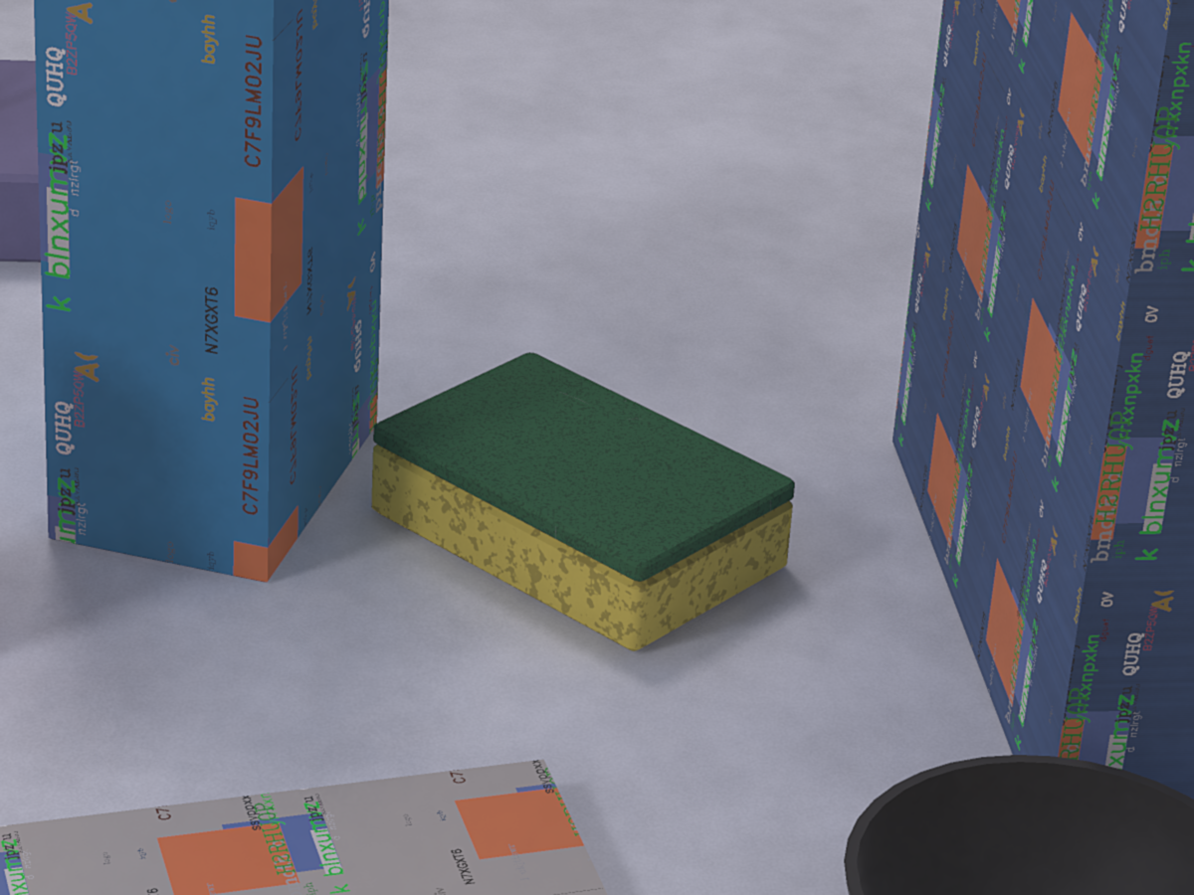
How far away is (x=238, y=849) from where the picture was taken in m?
0.826

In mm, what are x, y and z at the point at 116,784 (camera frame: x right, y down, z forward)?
(-120, 85, 864)

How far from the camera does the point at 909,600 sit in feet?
3.149

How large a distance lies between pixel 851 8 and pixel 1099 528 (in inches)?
21.34

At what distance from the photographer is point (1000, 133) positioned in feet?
2.957

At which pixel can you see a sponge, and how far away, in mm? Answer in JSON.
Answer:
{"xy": [582, 498], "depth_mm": 941}

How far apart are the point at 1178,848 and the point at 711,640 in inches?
6.29

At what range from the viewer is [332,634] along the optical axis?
92.8 centimetres

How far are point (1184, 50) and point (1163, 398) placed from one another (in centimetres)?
8.8

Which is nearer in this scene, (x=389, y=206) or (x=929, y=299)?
(x=929, y=299)

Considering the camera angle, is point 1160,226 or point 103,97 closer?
point 1160,226

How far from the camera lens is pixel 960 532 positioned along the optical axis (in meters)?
0.950

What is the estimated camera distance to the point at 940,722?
90.9cm

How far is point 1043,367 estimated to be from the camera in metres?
0.861

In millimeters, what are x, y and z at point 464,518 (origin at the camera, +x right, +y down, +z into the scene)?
(-37, 20, 955)

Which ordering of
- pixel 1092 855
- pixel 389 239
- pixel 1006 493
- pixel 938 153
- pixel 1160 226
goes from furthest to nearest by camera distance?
pixel 389 239 → pixel 938 153 → pixel 1006 493 → pixel 1092 855 → pixel 1160 226

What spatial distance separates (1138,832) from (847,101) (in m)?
0.472

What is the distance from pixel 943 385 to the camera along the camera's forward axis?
3.176 feet
